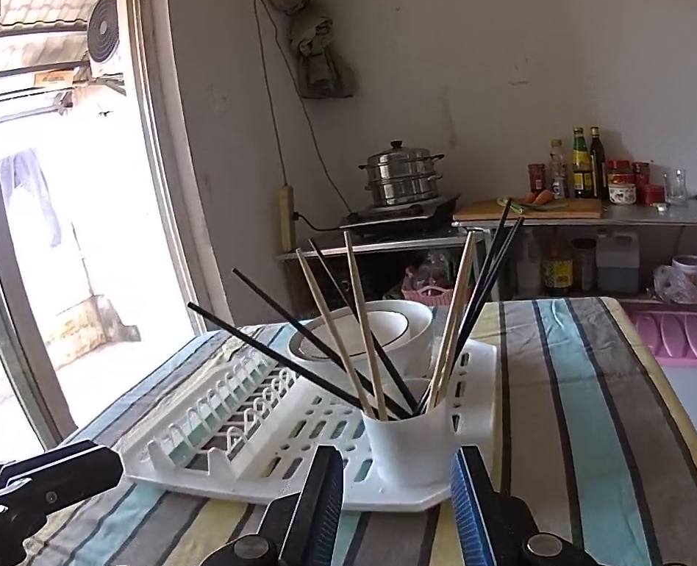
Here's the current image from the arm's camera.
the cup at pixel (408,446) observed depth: 0.30m.
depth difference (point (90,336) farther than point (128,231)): 0.60m.
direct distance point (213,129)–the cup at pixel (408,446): 1.34m.
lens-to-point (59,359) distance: 3.20m.
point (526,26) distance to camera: 1.40m.
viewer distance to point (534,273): 1.51m.
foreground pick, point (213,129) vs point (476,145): Point (213,129).
